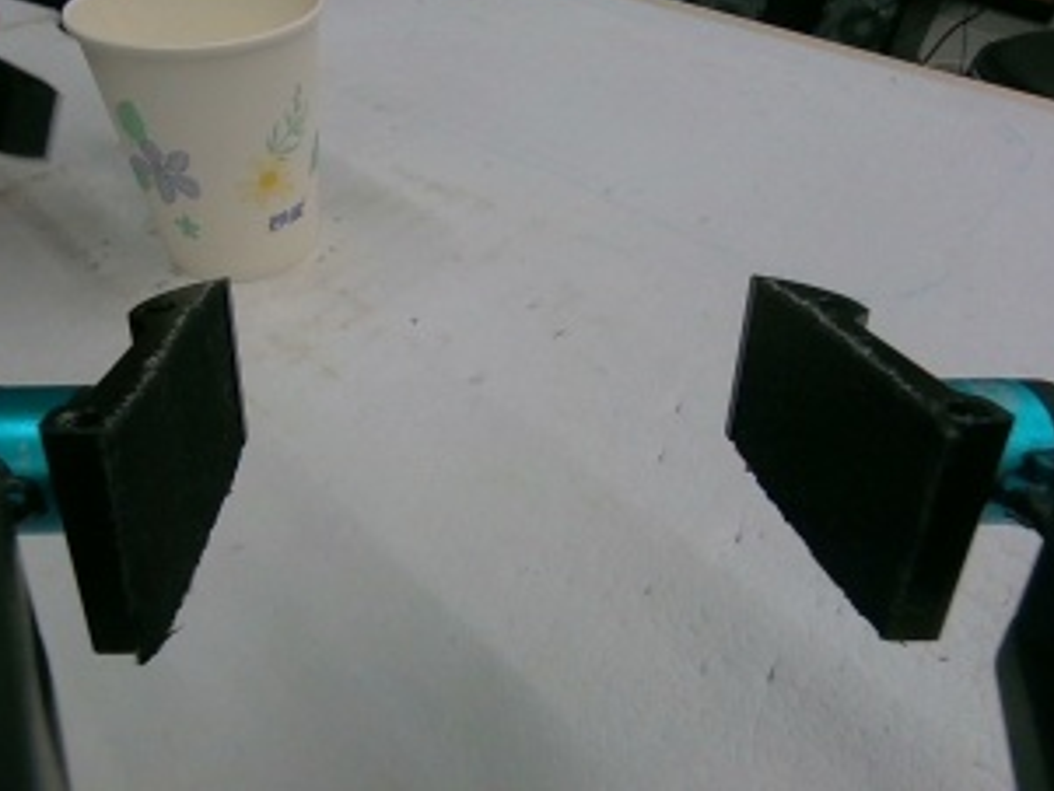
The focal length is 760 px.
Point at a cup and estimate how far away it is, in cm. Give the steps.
Pixel: (208, 180)
Endpoints: (113, 122), (316, 122)
Size in pixels = 316 - 113 = 203 px
Physical size ≈ 5.7 cm
Depth = focal length · physical size / size in pixels = 760 · 5.7 / 203 = 21.3 cm
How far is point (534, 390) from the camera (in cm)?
21.4
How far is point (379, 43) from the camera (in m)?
0.40
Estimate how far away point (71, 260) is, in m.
0.26
